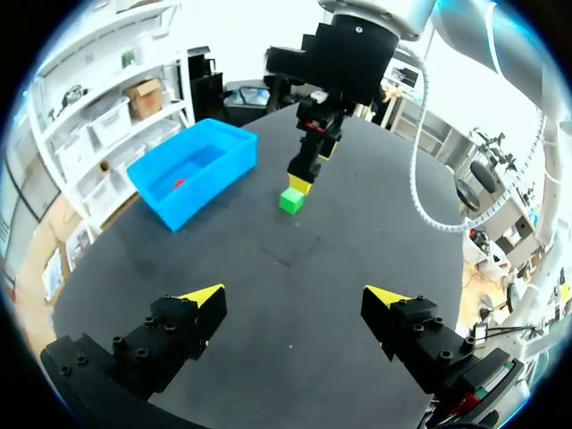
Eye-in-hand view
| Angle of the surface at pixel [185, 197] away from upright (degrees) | 4 degrees |
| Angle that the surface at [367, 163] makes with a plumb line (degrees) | 90 degrees |
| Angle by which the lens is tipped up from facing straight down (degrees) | 38 degrees |
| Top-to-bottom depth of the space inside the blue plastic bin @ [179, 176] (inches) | 2.7 inches |
